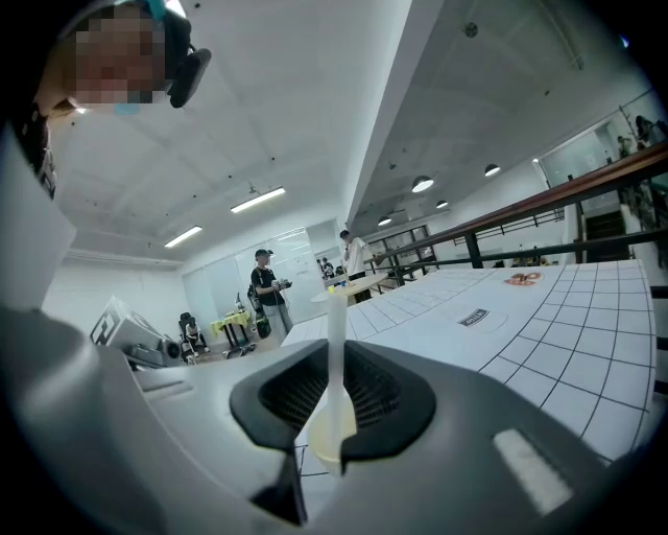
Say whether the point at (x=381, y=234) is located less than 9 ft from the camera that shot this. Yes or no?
no
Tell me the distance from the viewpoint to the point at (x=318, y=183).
~13.4 ft
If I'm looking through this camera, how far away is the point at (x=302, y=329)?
~2.4 ft
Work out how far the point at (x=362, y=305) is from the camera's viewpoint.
~2.7 ft
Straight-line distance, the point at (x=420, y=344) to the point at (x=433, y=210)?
~23.3 ft
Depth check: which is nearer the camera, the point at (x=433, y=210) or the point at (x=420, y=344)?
the point at (x=420, y=344)
